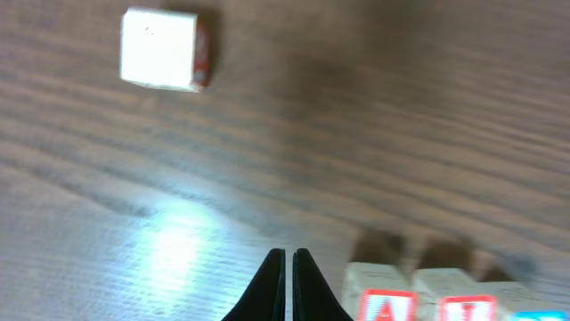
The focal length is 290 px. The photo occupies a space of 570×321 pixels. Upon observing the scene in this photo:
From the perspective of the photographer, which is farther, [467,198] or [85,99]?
[467,198]

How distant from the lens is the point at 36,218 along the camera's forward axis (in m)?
0.16

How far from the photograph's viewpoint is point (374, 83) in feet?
0.54

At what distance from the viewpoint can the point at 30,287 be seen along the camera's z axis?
0.547 ft

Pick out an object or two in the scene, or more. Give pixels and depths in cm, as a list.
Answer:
- block (386, 306): 14.9 cm

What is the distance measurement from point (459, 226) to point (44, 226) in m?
0.25

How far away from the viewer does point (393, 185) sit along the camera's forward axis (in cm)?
17.4

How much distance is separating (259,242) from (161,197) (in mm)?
63

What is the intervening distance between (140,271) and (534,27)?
0.27 meters

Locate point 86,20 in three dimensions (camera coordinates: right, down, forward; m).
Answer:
(-0.106, -0.074, 0.151)

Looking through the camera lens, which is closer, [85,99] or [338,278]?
[85,99]

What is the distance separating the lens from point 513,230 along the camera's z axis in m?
0.18

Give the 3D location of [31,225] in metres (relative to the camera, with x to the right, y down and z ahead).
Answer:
(-0.145, 0.036, 0.162)

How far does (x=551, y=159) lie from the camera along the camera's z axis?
178 mm

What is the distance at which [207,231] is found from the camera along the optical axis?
0.17 meters

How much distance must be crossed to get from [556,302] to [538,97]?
0.14 meters

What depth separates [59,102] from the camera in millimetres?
155
